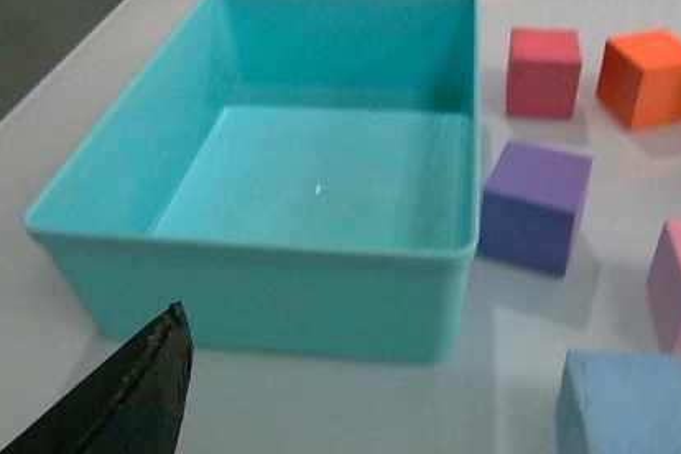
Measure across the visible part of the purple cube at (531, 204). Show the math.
True span ≈ 7.9 cm
Edge pixels: (517, 263), (546, 148)
Span in the image = √((546 − 517)² + (263 − 148)²) = 119 px
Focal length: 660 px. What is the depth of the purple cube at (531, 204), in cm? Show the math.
Distance = focal length × true span / span in the image = 660 × 7.9 / 119 = 43.8 cm
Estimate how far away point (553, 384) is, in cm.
37.3
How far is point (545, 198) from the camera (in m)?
0.403
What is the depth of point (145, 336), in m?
0.090
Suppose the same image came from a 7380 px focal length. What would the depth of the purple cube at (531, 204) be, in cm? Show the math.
Distance = focal length × true span / span in the image = 7380 × 7.9 / 119 = 489.9 cm
